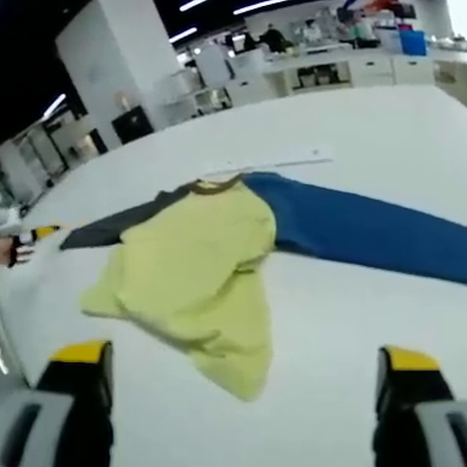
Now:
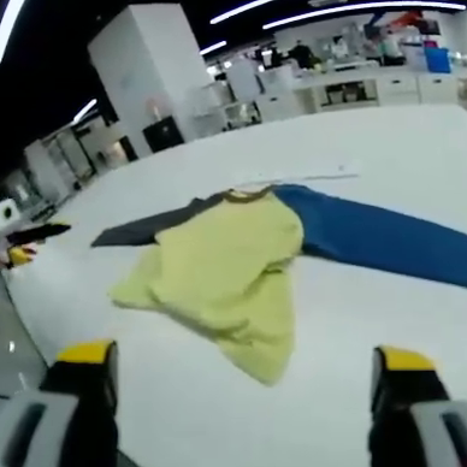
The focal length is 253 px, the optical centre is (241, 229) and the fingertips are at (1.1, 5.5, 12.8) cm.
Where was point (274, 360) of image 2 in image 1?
[251, 374]
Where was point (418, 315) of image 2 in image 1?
[406, 315]
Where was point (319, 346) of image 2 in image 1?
[299, 355]
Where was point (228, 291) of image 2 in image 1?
[196, 296]
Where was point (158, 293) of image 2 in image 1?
[125, 300]
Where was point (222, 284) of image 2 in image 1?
[190, 288]
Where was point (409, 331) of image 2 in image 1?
[397, 331]
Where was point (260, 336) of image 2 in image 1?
[233, 347]
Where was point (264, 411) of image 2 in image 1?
[244, 428]
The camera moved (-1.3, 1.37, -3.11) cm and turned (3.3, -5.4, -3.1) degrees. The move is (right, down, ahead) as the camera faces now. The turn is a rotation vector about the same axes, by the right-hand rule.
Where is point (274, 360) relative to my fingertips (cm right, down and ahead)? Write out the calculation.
In image 1: (251, 374)
Lens distortion: large, but it has little effect on this depth
Corrected for the turn = (251, 374) rotated by (-3.3, 5.4, 3.1) degrees = (267, 396)
Parallax in y = 396 - 360 = 36 px
Pixels from centre = 396 - 229 = 167 px
Depth = (focal length * move down - pixels from centre * move ahead) / parallax = (253 * 1.37 - 167 * (-3.11)) / 36 = (346.61 - (-519.37)) / 36 = 865.98 / 36 = 24.1 cm
Right of the camera ~ 3.5 cm
Down from the camera ~ 13.9 cm
From the fingertips = (right, down, depth) - fingertips = (3.5, 13.9, 24.1) - (1.1, 5.5, 12.8) = (2.4, 8.4, 11.3) cm
Would the fingertips close on that exact spot? no
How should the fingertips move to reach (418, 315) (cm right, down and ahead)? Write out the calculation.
In image 1: (406, 315)
Lens distortion: large, but it has little effect on this depth
Corrected for the turn = (406, 315) rotated by (-3.3, 5.4, 3.1) degrees = (441, 349)
Parallax in y = 349 - 315 = 34 px
Pixels from centre = 349 - 229 = 120 px
Depth = (focal length * move down - pixels from centre * move ahead) / parallax = (253 * 1.37 - 120 * (-3.11)) / 34 = (346.61 - (-373.2)) / 34 = 719.81 / 34 = 21.2 cm
Right of the camera ~ 19.0 cm
Down from the camera ~ 9.3 cm
From the fingertips = (right, down, depth) - fingertips = (19.0, 9.3, 21.2) - (1.1, 5.5, 12.8) = (17.9, 3.8, 8.4) cm
Would the fingertips close on that exact spot? no
